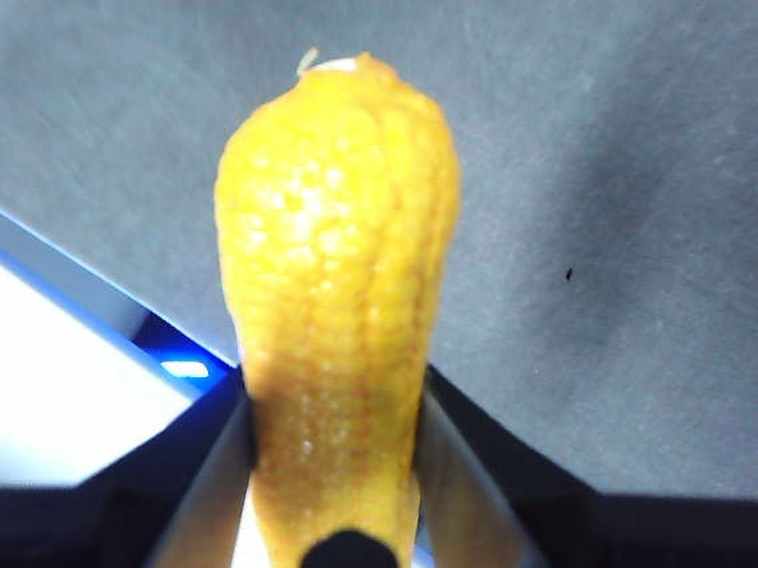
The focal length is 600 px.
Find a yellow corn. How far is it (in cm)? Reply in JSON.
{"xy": [338, 182], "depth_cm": 9.0}
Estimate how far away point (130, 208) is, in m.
0.34
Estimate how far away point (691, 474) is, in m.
0.28
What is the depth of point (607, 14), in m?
0.30
